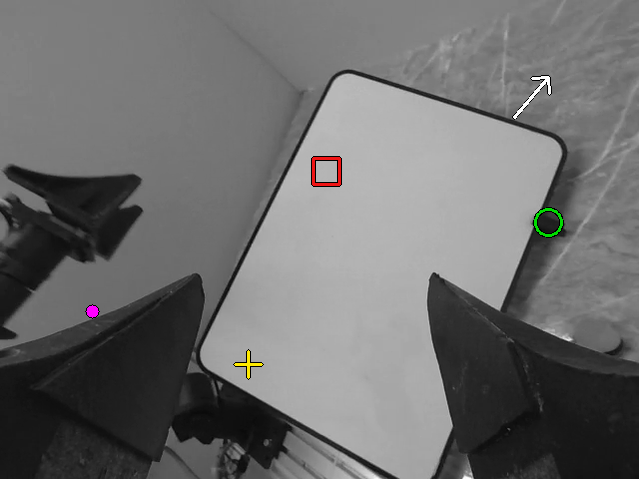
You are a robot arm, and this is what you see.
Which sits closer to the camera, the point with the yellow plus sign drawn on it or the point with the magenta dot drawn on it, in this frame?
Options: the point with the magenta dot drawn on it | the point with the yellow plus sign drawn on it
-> the point with the yellow plus sign drawn on it
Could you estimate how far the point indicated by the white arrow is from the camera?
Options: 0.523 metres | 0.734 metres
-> 0.523 metres
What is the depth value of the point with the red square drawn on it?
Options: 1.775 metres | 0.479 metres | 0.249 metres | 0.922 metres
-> 0.479 metres
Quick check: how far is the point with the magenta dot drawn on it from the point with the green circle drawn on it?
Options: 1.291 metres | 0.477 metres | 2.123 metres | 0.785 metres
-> 0.785 metres
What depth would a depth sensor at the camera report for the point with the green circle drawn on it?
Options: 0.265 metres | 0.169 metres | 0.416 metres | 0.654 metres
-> 0.416 metres
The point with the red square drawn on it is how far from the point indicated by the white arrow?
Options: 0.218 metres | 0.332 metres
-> 0.332 metres
